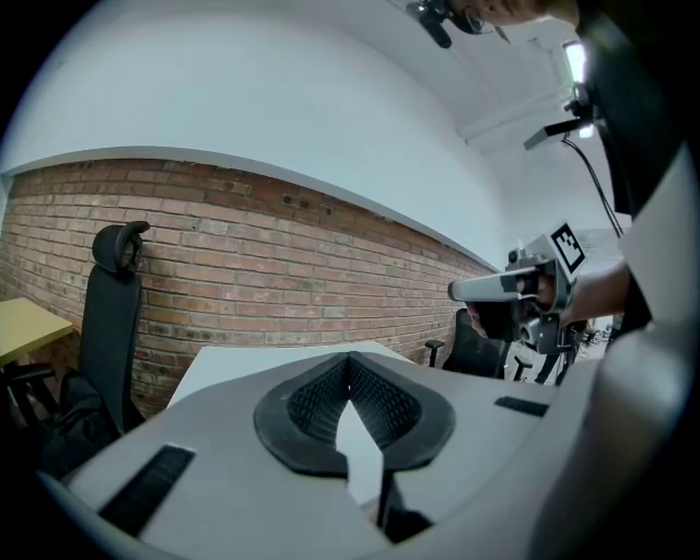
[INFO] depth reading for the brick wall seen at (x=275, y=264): 61.2 cm
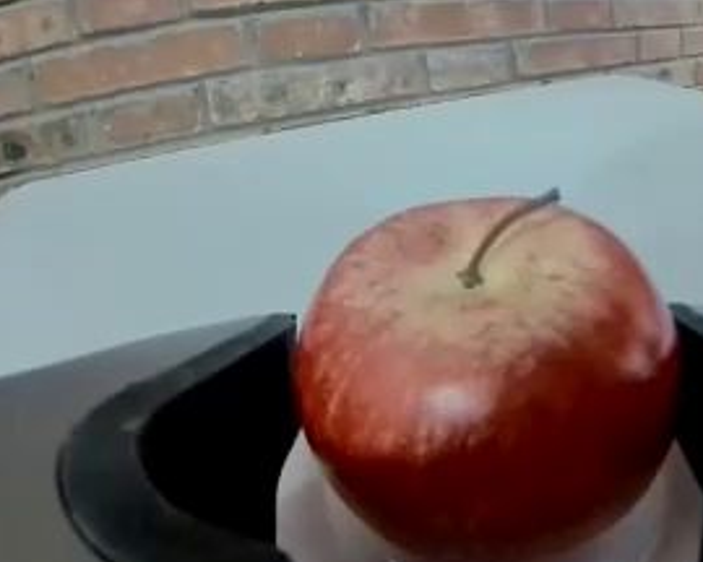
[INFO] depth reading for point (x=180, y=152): 40.5 cm
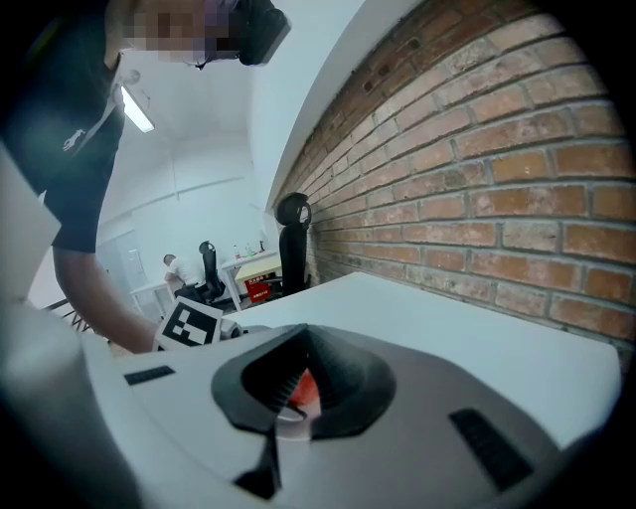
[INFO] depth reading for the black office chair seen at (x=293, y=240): 68.8 cm
